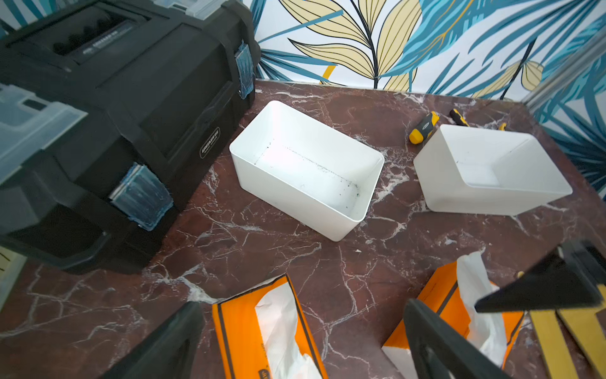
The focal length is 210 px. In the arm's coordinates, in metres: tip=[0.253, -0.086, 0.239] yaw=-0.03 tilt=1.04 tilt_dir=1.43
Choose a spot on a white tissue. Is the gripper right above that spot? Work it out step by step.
White tissue: pixel (291, 365)
Spot straight below the gripper: (277, 321)
Error right in the image: about 0.015 m
Error up in the image: about -0.035 m
Image right, in the arm's axes = (cos(yaw), sin(yaw)) = (cos(-0.03), sin(-0.03)) = (1.000, -0.030)
Image up, in the arm's axes = (-sin(yaw), cos(yaw)) = (0.030, 1.000)
Move = error right * image right + error up * image up = 0.015 * (1.000, -0.030) + (-0.035) * (0.030, 1.000) = (0.014, -0.035) m
Goal = tip + move = (0.253, -0.086) + (0.014, -0.035) = (0.267, -0.121) m
Length of the move = sqrt(0.014^2 + (-0.035)^2) = 0.038 m
Lined up (within 0.02 m)? 0.038 >= 0.02, so no
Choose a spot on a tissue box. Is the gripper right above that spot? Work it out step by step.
Tissue box: pixel (243, 348)
Spot straight below the gripper: (277, 321)
Error right in the image: about -0.032 m
Error up in the image: about -0.022 m
Image right, in the arm's axes = (cos(yaw), sin(yaw)) = (cos(-0.03), sin(-0.03)) = (1.000, -0.030)
Image up, in the arm's axes = (-sin(yaw), cos(yaw)) = (0.030, 1.000)
Move = error right * image right + error up * image up = -0.032 * (1.000, -0.030) + (-0.022) * (0.030, 1.000) = (-0.033, -0.021) m
Goal = tip + move = (0.253, -0.086) + (-0.033, -0.021) = (0.220, -0.107) m
Length of the move = sqrt((-0.033)^2 + (-0.021)^2) = 0.039 m
Lined up (within 0.02 m)? 0.039 >= 0.02, so no
